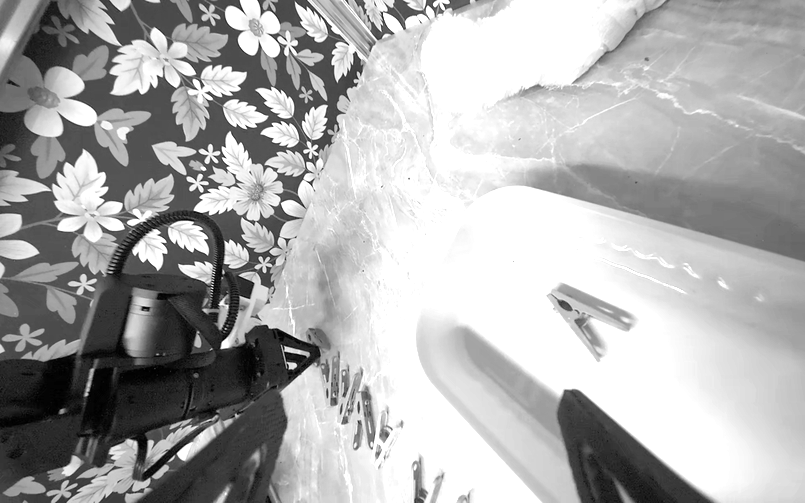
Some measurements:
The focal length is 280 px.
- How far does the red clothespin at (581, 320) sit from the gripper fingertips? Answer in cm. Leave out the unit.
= 18.0
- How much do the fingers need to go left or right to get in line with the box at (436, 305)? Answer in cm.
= right 1.8
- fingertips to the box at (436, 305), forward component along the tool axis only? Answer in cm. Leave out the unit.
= 13.9
